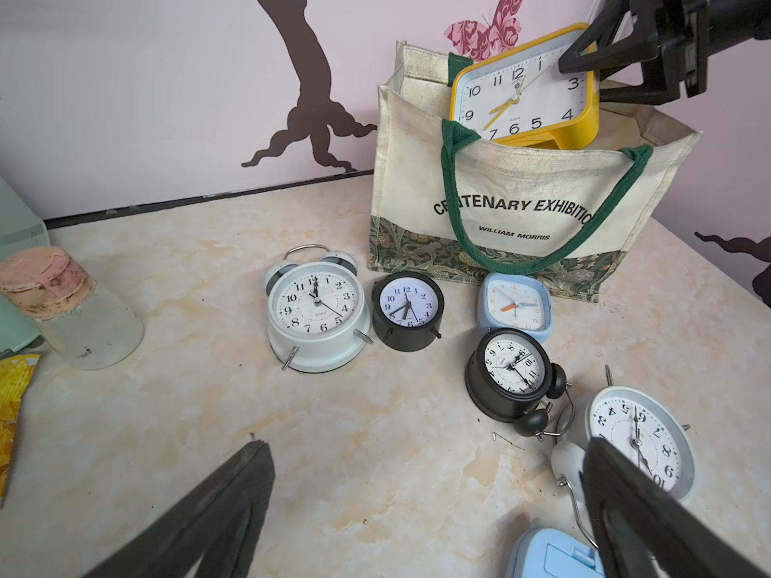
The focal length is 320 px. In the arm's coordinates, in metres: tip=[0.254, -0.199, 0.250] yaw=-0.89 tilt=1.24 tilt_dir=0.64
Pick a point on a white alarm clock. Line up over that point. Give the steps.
White alarm clock: pixel (317, 304)
Where the gripper would land: (389, 556)
Offset right in the picture ≈ -0.095 m
Offset up in the picture ≈ 0.199 m
Picture right, in the arm's axes = (cos(yaw), sin(yaw)) = (cos(-0.89), sin(-0.89)) = (0.629, -0.777)
Picture up, in the arm's axes = (-sin(yaw), cos(yaw)) = (0.777, 0.629)
Move = offset right · picture right + offset up · picture up = -0.095 · (0.629, -0.777) + 0.199 · (0.777, 0.629) = (0.095, 0.199) m
Goal = tip + move = (0.254, -0.199) + (0.095, 0.199) = (0.349, 0.000) m
Distance to move = √(0.095² + 0.199²) = 0.221 m
Lined up already (within 0.02 m)? 0.221 ≥ 0.02, so no
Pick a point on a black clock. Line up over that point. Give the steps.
Black clock: pixel (406, 297)
Where the gripper would land: (389, 556)
Offset right in the picture ≈ 0.005 m
Offset up in the picture ≈ 0.229 m
Picture right, in the arm's axes = (cos(yaw), sin(yaw)) = (cos(-0.89), sin(-0.89)) = (0.629, -0.777)
Picture up, in the arm's axes = (-sin(yaw), cos(yaw)) = (0.777, 0.629)
Move = offset right · picture right + offset up · picture up = 0.005 · (0.629, -0.777) + 0.229 · (0.777, 0.629) = (0.181, 0.140) m
Goal = tip + move = (0.254, -0.199) + (0.181, 0.140) = (0.435, -0.059) m
Distance to move = √(0.181² + 0.140²) = 0.229 m
Lined up already (within 0.02 m)? 0.229 ≥ 0.02, so no
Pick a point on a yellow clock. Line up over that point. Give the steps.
Yellow clock: pixel (525, 105)
Where the gripper would land: (389, 556)
Offset right in the picture ≈ 0.105 m
Offset up in the picture ≈ 0.306 m
Picture right, in the arm's axes = (cos(yaw), sin(yaw)) = (cos(-0.89), sin(-0.89)) = (0.629, -0.777)
Picture up, in the arm's axes = (-sin(yaw), cos(yaw)) = (0.777, 0.629)
Move = offset right · picture right + offset up · picture up = 0.105 · (0.629, -0.777) + 0.306 · (0.777, 0.629) = (0.304, 0.111) m
Goal = tip + move = (0.254, -0.199) + (0.304, 0.111) = (0.558, -0.088) m
Distance to move = √(0.304² + 0.111²) = 0.324 m
Lined up already (within 0.02 m)? 0.324 ≥ 0.02, so no
